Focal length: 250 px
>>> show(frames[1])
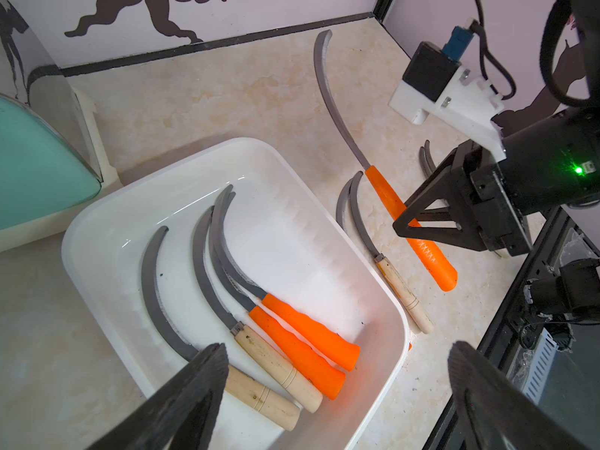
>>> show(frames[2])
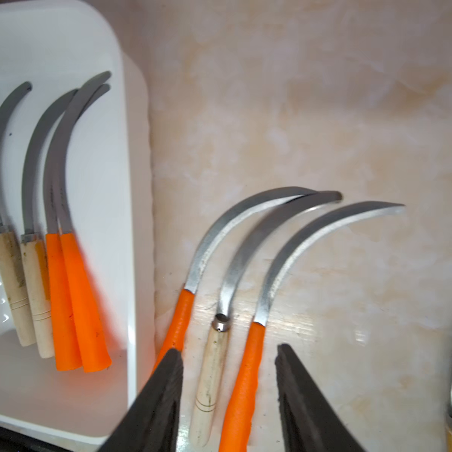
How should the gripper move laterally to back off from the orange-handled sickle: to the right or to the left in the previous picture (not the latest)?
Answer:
left
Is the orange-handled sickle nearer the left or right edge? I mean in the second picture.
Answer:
left
